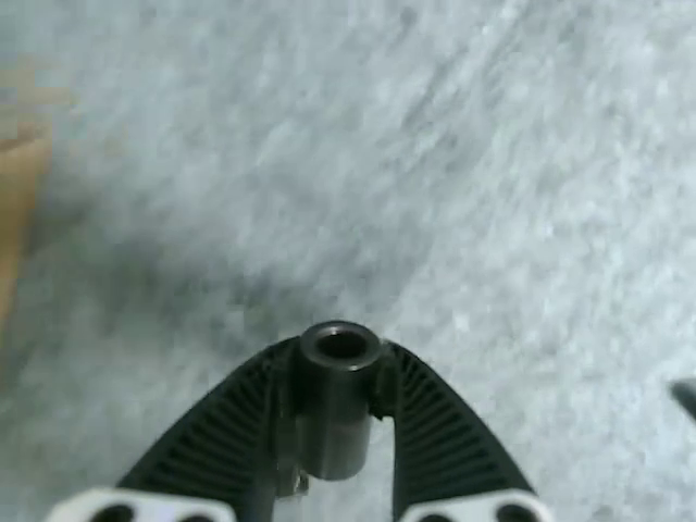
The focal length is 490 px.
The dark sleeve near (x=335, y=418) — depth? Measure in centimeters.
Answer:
11.4 cm
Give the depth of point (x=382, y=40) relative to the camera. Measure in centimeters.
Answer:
12.0 cm
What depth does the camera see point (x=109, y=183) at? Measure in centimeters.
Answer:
13.6 cm
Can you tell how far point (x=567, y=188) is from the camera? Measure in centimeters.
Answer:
14.0 cm
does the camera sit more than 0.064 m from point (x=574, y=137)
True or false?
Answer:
True
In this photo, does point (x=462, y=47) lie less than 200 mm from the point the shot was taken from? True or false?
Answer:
True
